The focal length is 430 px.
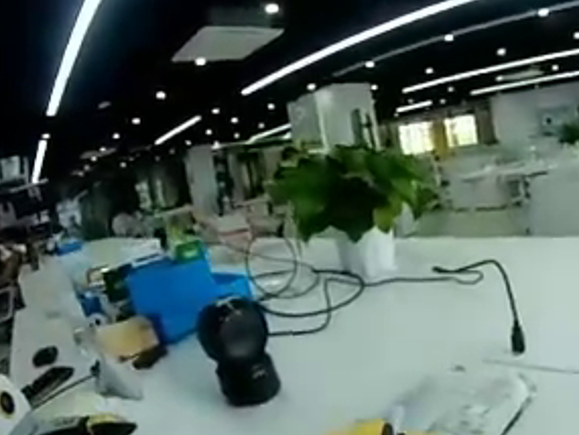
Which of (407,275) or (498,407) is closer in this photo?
(498,407)

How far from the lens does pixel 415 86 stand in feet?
16.474

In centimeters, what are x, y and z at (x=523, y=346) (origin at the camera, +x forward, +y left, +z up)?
(45.8, -28.1, -16.4)

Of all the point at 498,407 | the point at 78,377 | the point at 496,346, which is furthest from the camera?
the point at 78,377

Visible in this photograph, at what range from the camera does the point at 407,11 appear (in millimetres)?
4064

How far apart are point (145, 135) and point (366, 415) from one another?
645.6cm

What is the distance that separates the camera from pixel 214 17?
147.92 inches

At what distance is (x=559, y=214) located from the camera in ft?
3.211

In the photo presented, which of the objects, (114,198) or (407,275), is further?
(114,198)

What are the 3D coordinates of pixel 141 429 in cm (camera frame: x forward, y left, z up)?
(50.4, 21.6, -27.2)

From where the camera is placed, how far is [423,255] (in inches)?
41.47

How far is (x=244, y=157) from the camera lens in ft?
17.574

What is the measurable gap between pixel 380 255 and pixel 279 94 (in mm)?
4956

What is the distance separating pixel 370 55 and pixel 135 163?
12.430 feet

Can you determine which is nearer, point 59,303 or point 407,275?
point 407,275

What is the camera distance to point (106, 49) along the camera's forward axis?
4.209m

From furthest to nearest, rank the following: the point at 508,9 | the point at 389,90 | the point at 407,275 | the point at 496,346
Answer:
the point at 389,90, the point at 508,9, the point at 407,275, the point at 496,346

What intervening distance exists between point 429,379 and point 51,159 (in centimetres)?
721.7

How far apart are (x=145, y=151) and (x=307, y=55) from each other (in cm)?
286.3

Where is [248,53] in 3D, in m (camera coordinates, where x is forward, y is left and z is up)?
(4.663, 0.540, 1.826)

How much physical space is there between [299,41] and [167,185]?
109.57 inches

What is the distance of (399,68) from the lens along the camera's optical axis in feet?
16.558

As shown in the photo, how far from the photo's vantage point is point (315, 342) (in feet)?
2.213
